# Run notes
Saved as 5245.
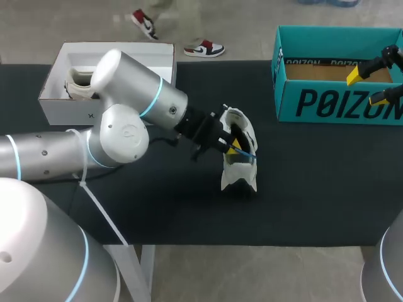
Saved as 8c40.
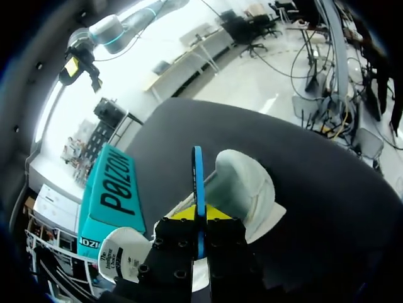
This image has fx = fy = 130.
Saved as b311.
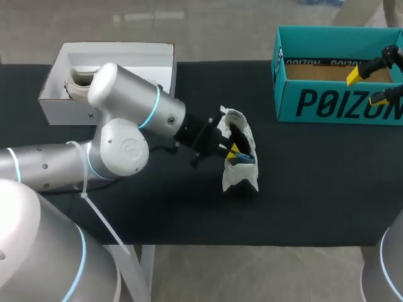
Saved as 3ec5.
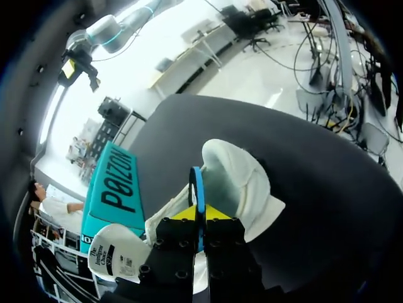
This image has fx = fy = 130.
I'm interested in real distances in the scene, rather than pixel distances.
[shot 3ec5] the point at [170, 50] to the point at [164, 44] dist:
0.20 m.
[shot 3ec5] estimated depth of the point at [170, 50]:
2.22 m.
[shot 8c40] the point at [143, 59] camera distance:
2.08 m.
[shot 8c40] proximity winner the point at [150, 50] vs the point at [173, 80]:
The point at [150, 50].
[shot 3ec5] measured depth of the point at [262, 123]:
0.22 m.
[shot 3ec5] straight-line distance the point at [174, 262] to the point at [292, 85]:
1.65 m.
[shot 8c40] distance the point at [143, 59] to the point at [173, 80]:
0.90 m.
